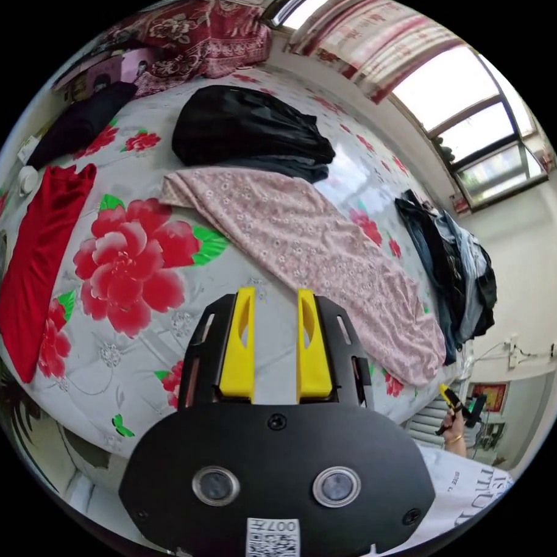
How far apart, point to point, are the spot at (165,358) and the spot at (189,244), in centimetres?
I get 15.1 cm.

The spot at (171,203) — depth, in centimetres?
21.1 cm, roughly.

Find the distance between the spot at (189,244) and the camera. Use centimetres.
Close to 21.5 cm.

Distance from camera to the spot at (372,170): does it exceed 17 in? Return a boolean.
true

